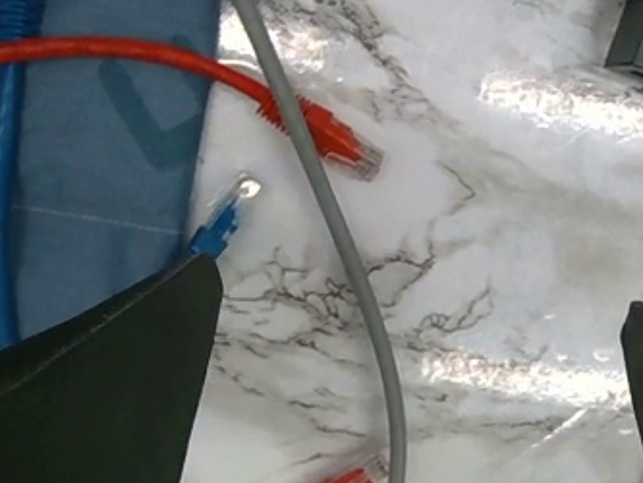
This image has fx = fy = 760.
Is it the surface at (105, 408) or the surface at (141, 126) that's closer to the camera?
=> The surface at (105, 408).
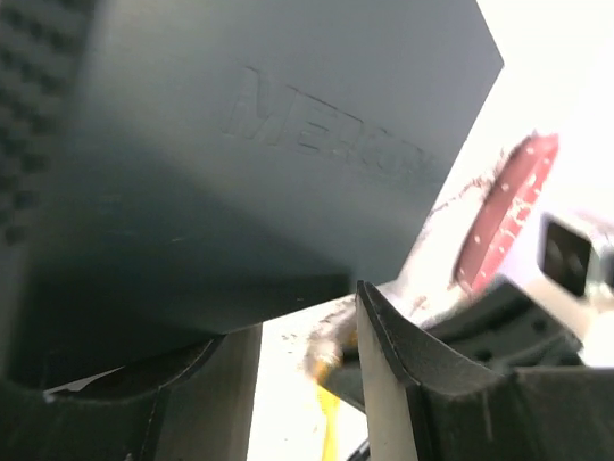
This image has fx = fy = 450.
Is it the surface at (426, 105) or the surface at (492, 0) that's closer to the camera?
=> The surface at (426, 105).
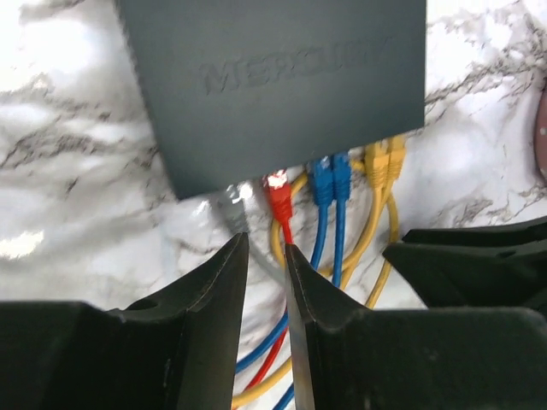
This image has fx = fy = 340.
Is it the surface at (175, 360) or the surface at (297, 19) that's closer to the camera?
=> The surface at (175, 360).
